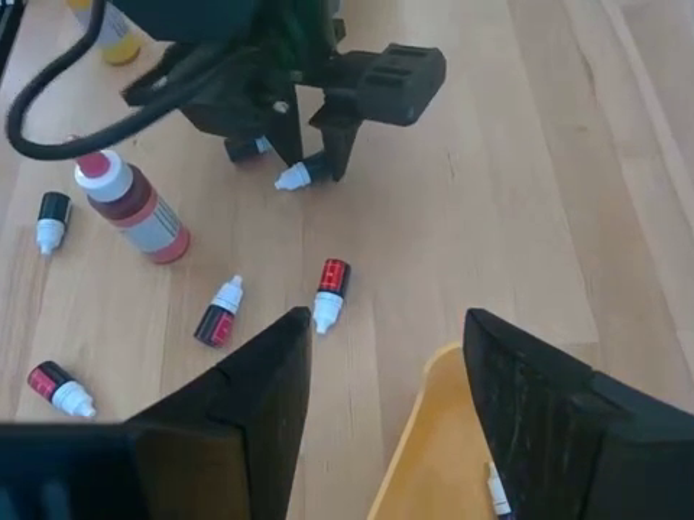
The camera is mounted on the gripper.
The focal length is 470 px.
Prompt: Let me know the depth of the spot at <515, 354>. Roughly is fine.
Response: 82 millimeters

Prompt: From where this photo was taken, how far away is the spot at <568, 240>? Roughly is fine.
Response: 327 millimeters

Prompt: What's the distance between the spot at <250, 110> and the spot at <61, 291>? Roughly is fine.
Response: 206 millimeters

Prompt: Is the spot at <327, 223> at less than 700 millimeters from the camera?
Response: Yes

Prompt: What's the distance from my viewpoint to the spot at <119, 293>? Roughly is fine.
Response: 328 millimeters

